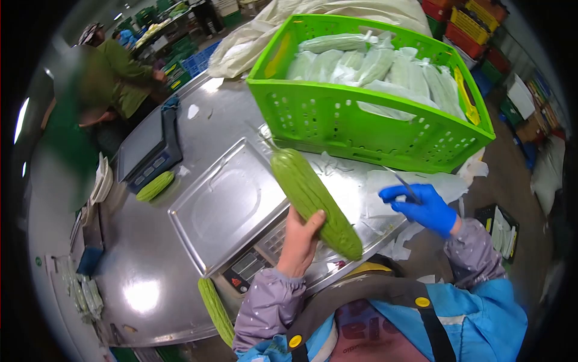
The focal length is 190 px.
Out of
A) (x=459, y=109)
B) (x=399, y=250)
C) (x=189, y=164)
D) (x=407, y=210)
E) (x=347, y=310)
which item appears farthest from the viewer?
(x=399, y=250)

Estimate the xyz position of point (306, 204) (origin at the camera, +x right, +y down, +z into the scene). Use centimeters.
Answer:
(1.7, 2.9, 26.8)

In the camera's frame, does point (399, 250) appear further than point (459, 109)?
Yes

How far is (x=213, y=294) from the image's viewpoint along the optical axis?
0.445 m

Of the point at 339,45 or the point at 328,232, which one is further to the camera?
the point at 339,45

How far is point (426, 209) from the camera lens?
0.784 ft

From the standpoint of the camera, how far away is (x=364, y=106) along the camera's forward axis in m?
0.400

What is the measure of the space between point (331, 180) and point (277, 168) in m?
0.320

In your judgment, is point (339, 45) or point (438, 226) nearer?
point (438, 226)

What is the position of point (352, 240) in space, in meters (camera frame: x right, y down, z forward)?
(0.102, 0.099, 0.308)

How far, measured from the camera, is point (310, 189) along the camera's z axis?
0.865ft

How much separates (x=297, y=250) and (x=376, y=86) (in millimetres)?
417

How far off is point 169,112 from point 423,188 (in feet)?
3.139

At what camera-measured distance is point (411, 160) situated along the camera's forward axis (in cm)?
45.6

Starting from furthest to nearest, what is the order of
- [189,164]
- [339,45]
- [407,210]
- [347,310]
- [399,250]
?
[399,250]
[189,164]
[339,45]
[407,210]
[347,310]

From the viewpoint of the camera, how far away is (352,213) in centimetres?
51.2

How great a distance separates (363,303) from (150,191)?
0.776m

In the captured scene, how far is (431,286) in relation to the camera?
0.708ft

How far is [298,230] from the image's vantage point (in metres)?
0.281

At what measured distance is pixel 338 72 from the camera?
433 mm

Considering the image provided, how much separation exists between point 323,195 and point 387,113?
280 millimetres

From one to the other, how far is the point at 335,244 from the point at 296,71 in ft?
1.591

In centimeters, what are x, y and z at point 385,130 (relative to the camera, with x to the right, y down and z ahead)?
(21.8, -13.0, 39.6)
